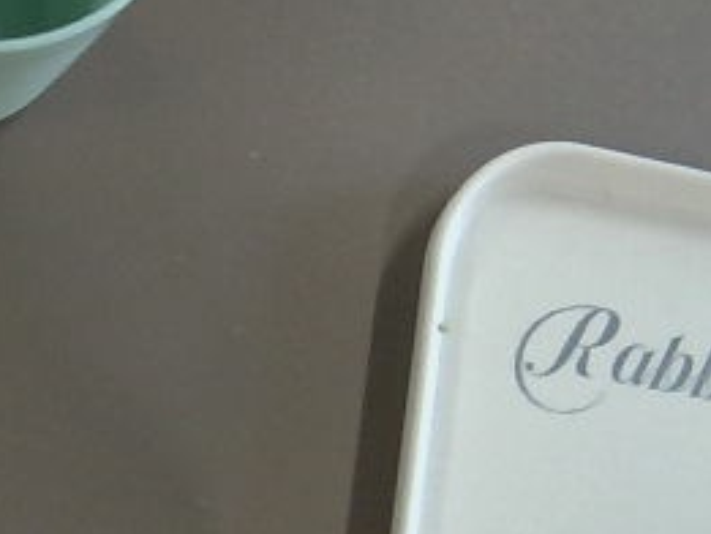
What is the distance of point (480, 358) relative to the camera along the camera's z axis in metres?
0.31

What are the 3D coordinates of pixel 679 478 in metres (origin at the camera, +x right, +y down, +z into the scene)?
(0.079, 0.052, 0.325)

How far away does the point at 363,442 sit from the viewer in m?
0.30

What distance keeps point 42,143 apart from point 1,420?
0.06 meters

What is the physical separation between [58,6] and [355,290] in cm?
9.5

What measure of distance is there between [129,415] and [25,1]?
9.8cm

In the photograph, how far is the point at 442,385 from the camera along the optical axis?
30.6 centimetres

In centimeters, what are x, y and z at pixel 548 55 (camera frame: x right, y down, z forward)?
(4.8, -5.3, 33.4)

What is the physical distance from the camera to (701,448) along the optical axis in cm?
32.8

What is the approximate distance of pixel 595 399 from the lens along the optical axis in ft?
1.05

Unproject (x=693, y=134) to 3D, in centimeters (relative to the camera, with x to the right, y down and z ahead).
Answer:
(8.6, -3.4, 34.5)

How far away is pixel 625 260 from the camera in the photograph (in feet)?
1.08

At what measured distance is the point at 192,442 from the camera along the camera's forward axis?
0.28 m

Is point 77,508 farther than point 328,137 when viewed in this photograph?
No

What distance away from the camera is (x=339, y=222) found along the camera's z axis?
306mm

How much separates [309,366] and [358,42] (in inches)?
3.19

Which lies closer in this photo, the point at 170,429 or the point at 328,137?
the point at 170,429

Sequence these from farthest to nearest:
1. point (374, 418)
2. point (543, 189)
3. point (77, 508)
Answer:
point (543, 189) > point (374, 418) > point (77, 508)

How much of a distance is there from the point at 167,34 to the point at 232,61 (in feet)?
0.06

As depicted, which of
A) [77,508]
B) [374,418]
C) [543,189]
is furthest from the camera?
[543,189]

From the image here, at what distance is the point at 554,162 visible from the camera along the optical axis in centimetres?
31.8
